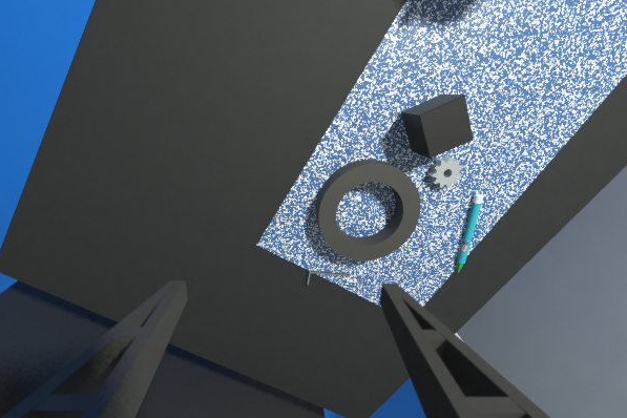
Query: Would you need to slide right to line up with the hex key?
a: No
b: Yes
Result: b
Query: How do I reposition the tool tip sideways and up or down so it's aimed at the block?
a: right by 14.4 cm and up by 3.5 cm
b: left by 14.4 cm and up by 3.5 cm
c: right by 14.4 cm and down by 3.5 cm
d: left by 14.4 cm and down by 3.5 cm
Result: a
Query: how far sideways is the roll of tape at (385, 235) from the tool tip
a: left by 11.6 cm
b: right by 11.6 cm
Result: b
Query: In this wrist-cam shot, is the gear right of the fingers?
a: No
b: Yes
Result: b
